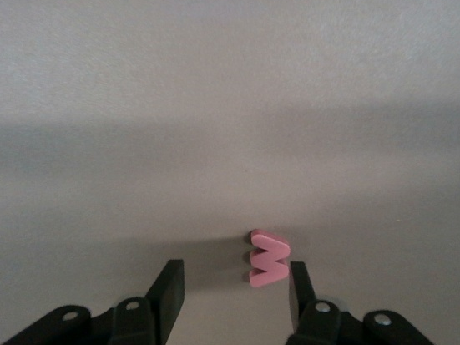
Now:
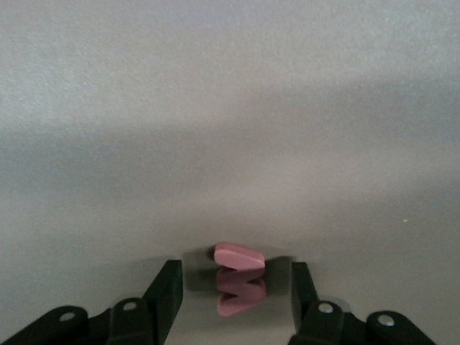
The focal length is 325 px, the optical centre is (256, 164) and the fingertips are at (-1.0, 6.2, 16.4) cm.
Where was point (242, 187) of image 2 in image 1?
[260, 184]
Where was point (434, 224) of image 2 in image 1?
[421, 225]
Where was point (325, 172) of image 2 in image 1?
[333, 177]
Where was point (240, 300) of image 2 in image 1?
[269, 275]
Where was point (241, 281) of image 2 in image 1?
[270, 259]
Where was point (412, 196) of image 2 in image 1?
[404, 202]
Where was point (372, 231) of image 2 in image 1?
[372, 228]
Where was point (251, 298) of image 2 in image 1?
[278, 273]
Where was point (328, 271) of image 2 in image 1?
[337, 258]
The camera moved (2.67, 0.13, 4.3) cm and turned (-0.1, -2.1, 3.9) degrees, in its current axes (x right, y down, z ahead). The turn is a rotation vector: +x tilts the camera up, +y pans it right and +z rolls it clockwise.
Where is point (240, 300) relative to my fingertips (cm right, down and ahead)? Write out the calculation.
In image 1: (269, 275)
Lens distortion: small
Corrected for the turn = (269, 275) rotated by (0.1, 2.1, -3.9) degrees = (288, 273)
Disparity in x = 288 - 240 = 48 px
Pixels from centre = 288 - 256 = 32 px
Depth = (focal length × move right - pixels from centre × move ahead) / disparity = (325 × 2.67 - 32 × 4.3) / 48 = (867.75 - 137.6) / 48 = 730.15 / 48 = 15.2 cm
Right of the camera = (x - centre x) × depth / focal length = (240 - 256) × 15.2 / 325 = -0.7 cm
Down from the camera = (y - centre y) × depth / focal length = (300 - 164) × 15.2 / 325 = 6.4 cm
From the fingertips = (right, down, depth) - fingertips = (-0.7, 6.4, 15.2) - (-1.0, 6.2, 16.4) = (0.3, 0.2, -1.2) cm
If I closed now, would that point be between the fingertips? yes
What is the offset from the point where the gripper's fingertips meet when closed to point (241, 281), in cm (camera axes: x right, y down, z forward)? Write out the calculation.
In image 1: (270, 259)
Lens distortion: small
Corrected for the turn = (270, 259) rotated by (0.1, 2.1, -3.9) degrees = (288, 257)
Disparity in x = 288 - 241 = 47 px
Pixels from centre = 288 - 256 = 32 px
Depth = (focal length × move right - pixels from centre × move ahead) / disparity = (325 × 2.67 - 32 × 4.3) / 47 = (867.75 - 137.6) / 47 = 730.15 / 47 = 15.5 cm
Right of the camera = (x - centre x) × depth / focal length = (241 - 256) × 15.5 / 325 = -0.7 cm
Down from the camera = (y - centre y) × depth / focal length = (281 - 164) × 15.5 / 325 = 5.6 cm
From the fingertips = (right, down, depth) - fingertips = (-0.7, 5.6, 15.5) - (-1.0, 6.2, 16.4) = (0.3, -0.6, -0.9) cm
If I closed now, would that point be between the fingertips? yes
